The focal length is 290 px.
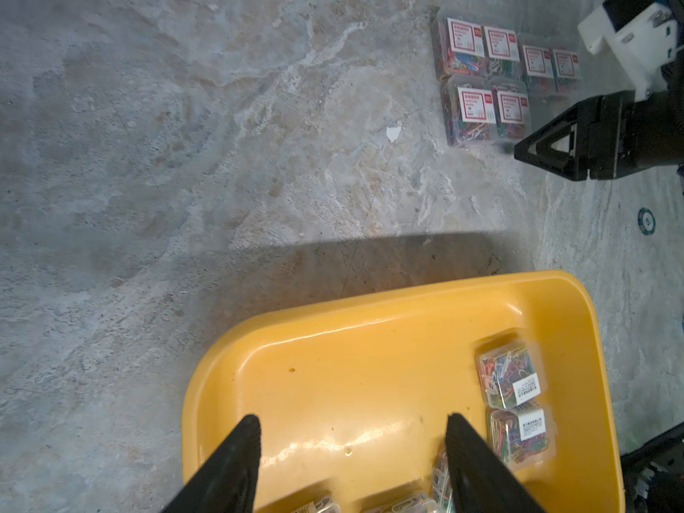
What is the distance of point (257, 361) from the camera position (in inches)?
9.05

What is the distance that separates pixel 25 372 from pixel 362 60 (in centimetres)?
36.1

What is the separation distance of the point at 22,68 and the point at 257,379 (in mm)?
265

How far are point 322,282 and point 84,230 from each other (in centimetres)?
17.7

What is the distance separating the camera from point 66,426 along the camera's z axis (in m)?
0.194

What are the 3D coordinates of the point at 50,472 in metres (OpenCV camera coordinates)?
(-0.188, 0.130, 0.189)

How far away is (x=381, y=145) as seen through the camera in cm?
29.6

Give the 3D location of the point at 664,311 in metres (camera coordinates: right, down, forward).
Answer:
(0.504, 0.080, 0.427)

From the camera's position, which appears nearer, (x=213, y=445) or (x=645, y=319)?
(x=213, y=445)

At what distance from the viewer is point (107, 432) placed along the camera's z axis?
201 mm

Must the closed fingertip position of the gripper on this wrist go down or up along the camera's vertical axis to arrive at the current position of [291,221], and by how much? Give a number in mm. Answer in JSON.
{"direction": "up", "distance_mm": 81}

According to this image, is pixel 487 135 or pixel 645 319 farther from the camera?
pixel 645 319

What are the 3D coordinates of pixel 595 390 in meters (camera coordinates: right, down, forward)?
(0.244, 0.120, 0.264)

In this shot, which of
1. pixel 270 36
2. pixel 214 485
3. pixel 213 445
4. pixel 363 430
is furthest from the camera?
pixel 270 36

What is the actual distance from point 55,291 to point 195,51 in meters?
0.202

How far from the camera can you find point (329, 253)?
265 mm

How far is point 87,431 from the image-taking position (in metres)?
0.197

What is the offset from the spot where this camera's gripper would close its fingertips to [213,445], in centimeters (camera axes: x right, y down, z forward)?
(-8.7, 6.3, 9.4)

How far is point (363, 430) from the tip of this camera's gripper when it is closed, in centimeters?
17.9

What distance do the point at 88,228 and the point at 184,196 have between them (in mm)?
65

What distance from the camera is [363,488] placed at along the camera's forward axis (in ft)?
0.791

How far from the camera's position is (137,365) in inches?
8.29

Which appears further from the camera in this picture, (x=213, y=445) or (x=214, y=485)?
(x=213, y=445)

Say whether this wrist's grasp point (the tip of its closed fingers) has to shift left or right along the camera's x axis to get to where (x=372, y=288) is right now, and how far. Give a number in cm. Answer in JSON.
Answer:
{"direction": "right", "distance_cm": 2.7}

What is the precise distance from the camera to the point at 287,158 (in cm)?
26.3

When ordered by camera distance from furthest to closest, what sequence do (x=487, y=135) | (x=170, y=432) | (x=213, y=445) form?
(x=487, y=135) → (x=170, y=432) → (x=213, y=445)

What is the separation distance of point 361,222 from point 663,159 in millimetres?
252
